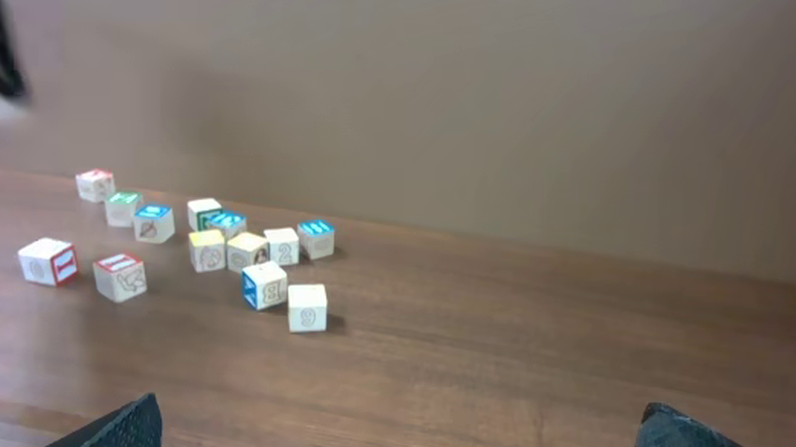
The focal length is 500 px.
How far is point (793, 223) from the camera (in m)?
0.579
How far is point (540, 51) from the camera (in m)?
0.536
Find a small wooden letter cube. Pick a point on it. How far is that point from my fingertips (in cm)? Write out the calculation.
Where the fingertips would meet: at (398, 428), depth ≈ 9.5 cm
Small wooden letter cube: at (206, 240), depth ≈ 48.4 cm
Ahead = object depth - fingertip depth = 48.4 - 9.5 = 38.9 cm
Right of the fingertips ≈ -18.9 cm
Down from the fingertips ≈ -4.1 cm
Straight-line distance = √(ahead² + right² + down²) = √(38.9² + (-18.9)² + (-4.1)²) = 43.4 cm
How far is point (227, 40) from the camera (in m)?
0.573
